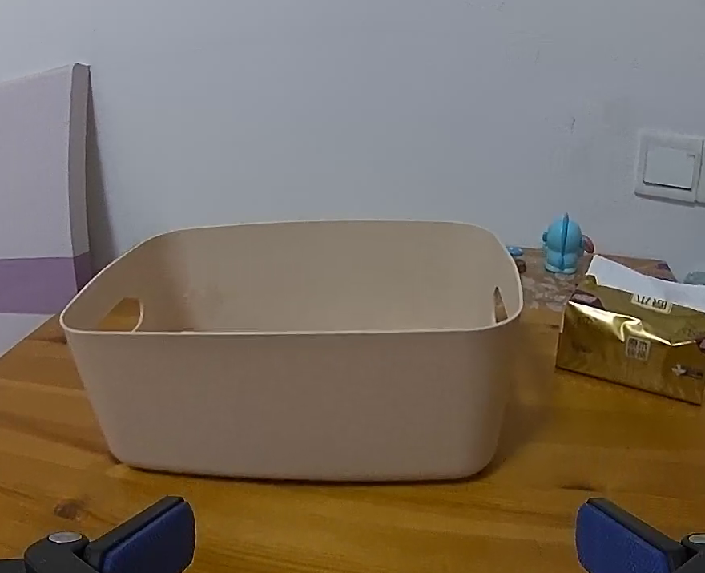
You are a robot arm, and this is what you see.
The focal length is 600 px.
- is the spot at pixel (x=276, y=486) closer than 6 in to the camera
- Nope
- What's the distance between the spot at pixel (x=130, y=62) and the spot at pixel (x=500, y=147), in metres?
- Straight line: 0.543 m.
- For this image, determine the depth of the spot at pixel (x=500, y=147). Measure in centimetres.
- 73.9 cm or so.
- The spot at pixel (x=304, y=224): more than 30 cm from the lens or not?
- Yep
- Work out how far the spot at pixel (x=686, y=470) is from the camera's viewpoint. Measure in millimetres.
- Roughly 356 mm from the viewpoint.
